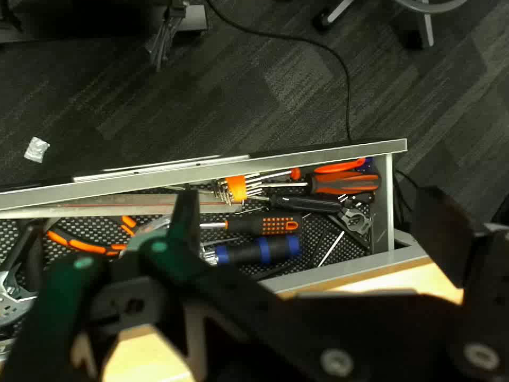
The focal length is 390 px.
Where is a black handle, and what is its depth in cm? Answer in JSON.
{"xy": [270, 250], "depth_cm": 54.3}
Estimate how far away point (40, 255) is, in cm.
47.2
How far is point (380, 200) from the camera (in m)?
0.580
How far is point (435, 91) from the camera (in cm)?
134.8
